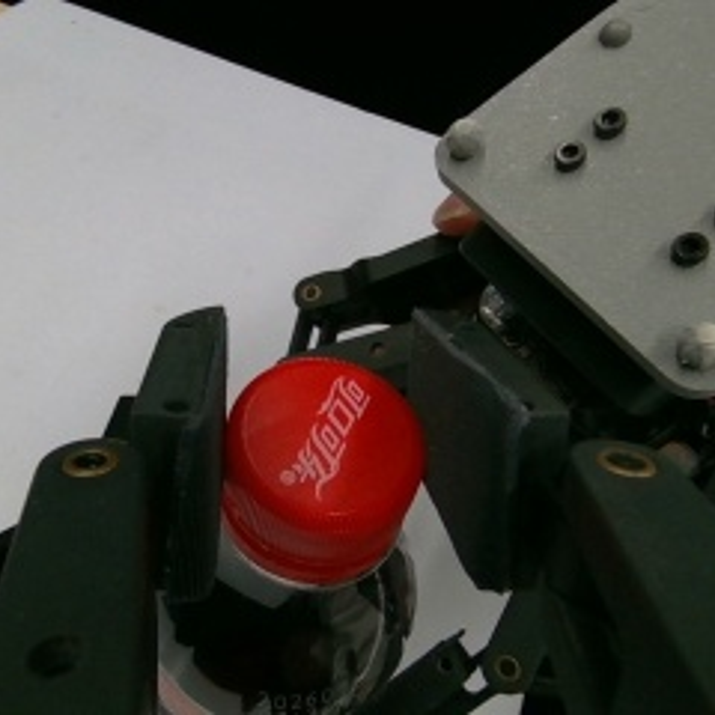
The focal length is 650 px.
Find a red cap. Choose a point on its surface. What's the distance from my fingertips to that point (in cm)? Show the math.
Where the fingertips would meet: pixel (329, 400), depth ≈ 11.4 cm
Red cap: pixel (323, 466), depth ≈ 9.0 cm
Forward = object depth − fingertip depth = 9.0 − 11.4 = -2.4 cm
Right of the fingertips ≈ -0.3 cm
Down from the fingertips ≈ 0.8 cm
Total distance = √(forward² + right² + down²) = √((-2.4)² + (-0.3)² + 0.8²) = 2.5 cm
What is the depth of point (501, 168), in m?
0.11
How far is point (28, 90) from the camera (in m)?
0.44
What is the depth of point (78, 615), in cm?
5.3
